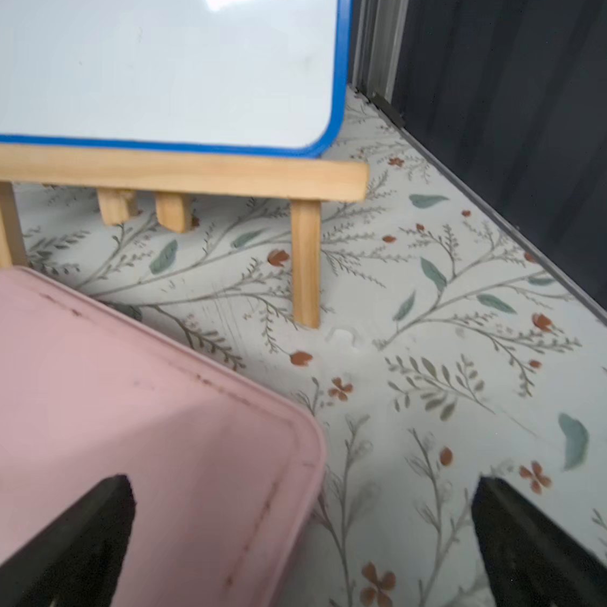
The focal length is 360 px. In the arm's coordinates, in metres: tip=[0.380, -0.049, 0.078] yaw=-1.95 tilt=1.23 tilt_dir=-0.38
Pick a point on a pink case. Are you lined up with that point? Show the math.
Pink case: pixel (27, 394)
Going straight down, the gripper lands at: (307, 552)
Gap right in the picture ≈ -0.117 m
Gap up in the picture ≈ 0.045 m
Picture right, in the arm's axes = (cos(yaw), sin(yaw)) = (cos(-1.95), sin(-1.95)) = (-0.370, -0.929)
Picture up, in the arm's axes = (-sin(yaw), cos(yaw)) = (0.929, -0.370)
Move = gap right × picture right + gap up × picture up = -0.117 × (-0.370, -0.929) + 0.045 × (0.929, -0.370) = (0.085, 0.092) m
Goal = tip + move = (0.380, -0.049) + (0.085, 0.092) = (0.465, 0.043) m
Distance to move = √(0.085² + 0.092²) = 0.125 m
Lined up (within 0.02 m)? 0.125 ≥ 0.02, so no
